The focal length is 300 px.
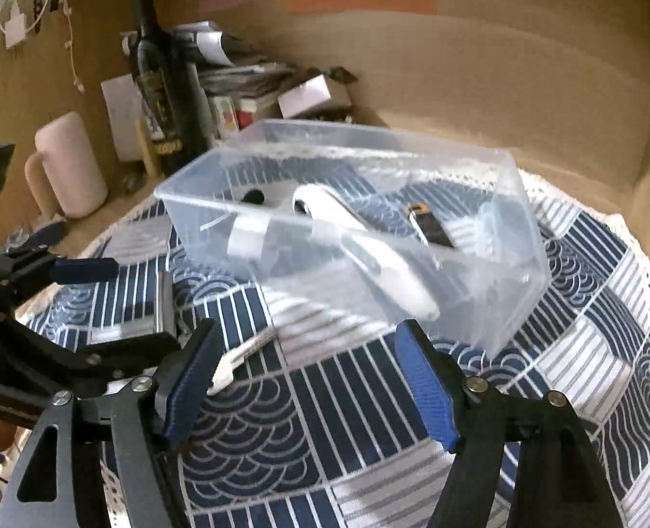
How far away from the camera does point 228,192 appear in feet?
0.871

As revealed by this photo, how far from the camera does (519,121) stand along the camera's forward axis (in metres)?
0.282

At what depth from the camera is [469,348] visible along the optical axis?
0.565 ft

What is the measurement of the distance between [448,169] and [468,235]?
0.233ft

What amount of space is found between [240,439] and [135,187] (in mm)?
394

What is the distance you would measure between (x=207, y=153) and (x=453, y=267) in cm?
21.3

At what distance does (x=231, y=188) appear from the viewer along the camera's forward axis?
26.8cm

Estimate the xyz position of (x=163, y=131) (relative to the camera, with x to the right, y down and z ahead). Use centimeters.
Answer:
(-20.1, -16.5, 30.7)

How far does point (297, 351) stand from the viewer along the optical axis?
18.0cm

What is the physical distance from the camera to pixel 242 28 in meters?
0.346

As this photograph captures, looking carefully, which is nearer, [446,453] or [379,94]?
[446,453]

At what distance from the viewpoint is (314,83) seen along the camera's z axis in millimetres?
311

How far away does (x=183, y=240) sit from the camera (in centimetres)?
22.1

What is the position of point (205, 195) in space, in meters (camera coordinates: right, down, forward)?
(-0.103, -0.059, 0.239)

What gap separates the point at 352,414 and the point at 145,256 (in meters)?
0.229

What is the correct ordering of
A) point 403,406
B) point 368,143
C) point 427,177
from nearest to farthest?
point 403,406 → point 368,143 → point 427,177

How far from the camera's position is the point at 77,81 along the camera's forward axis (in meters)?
0.263

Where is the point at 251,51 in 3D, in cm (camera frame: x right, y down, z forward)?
(-10.4, -31.0, 34.6)

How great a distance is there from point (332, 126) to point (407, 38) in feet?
0.564

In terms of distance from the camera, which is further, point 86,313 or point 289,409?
point 86,313

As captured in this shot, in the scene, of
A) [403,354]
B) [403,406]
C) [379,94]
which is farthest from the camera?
[379,94]

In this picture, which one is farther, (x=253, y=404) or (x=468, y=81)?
(x=468, y=81)

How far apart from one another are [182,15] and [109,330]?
21.11 inches
